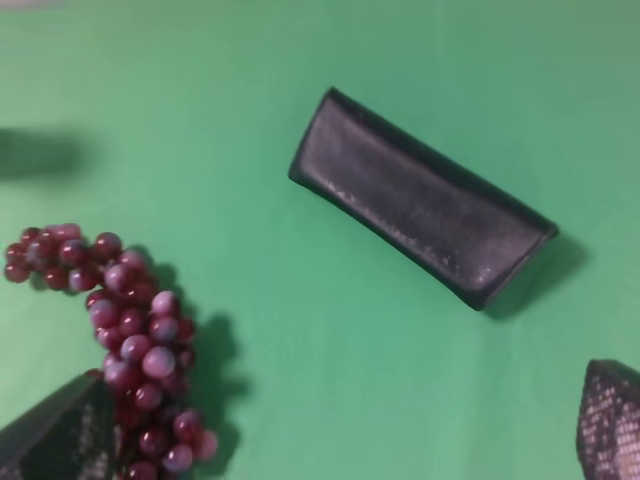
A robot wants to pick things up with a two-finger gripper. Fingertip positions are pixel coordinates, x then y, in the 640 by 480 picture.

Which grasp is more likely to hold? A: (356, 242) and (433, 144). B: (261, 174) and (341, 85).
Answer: A

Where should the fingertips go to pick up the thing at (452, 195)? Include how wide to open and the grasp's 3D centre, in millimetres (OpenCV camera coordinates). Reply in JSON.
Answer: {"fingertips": [[371, 254], [451, 154]], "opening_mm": 88, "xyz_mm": [63, -26, 404]}

